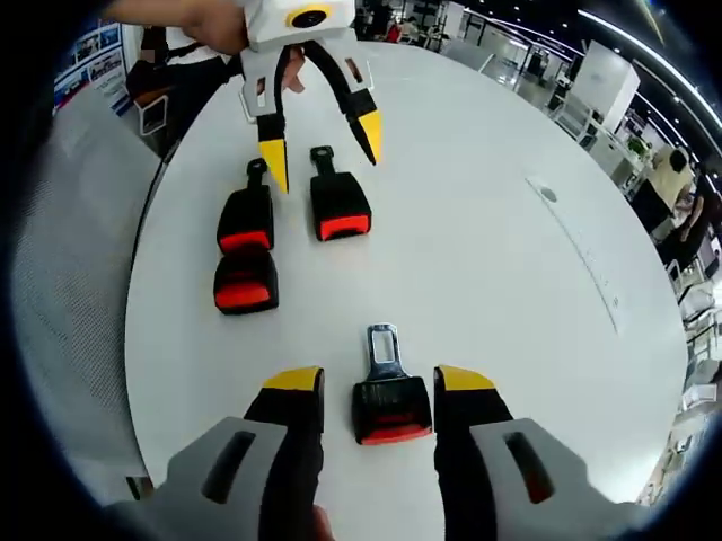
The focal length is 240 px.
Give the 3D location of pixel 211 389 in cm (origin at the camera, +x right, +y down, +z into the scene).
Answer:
(-12.3, 9.3, 14.1)

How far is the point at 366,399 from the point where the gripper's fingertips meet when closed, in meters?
0.024

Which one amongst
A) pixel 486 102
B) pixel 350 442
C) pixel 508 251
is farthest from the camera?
pixel 486 102

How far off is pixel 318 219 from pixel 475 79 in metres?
1.017

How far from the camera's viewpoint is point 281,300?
0.187 metres

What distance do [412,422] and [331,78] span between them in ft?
0.863

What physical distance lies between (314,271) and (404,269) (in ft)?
0.263

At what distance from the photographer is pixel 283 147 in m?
0.164

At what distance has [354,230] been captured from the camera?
218mm

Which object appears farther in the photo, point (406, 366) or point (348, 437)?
point (406, 366)

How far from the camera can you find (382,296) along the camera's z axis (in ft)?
0.653

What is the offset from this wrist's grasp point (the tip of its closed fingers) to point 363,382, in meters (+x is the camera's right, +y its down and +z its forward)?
(-0.007, 0.012, 0.020)

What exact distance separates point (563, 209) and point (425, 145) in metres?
0.269

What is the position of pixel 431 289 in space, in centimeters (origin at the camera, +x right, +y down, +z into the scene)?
(5.6, 1.7, 20.9)

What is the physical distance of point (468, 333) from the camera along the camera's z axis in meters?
0.191

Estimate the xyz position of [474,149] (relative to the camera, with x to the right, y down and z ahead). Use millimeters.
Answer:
(189, -216, 360)

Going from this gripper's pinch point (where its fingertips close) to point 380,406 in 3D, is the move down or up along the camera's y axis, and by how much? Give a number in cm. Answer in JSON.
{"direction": "down", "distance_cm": 2.4}

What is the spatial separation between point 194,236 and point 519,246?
377mm

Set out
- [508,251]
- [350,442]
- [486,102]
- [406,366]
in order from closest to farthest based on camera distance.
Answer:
[350,442], [406,366], [508,251], [486,102]

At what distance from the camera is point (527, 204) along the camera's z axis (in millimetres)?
304

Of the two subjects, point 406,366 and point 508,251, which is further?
point 508,251

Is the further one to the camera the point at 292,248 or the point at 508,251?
the point at 508,251

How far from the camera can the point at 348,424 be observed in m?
0.145

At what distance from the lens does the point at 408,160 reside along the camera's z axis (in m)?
0.306

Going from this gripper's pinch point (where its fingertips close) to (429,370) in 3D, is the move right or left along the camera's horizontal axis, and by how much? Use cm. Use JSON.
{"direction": "right", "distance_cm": 4.3}

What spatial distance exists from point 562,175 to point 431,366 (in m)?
0.533

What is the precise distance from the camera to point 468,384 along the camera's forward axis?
8.3 cm
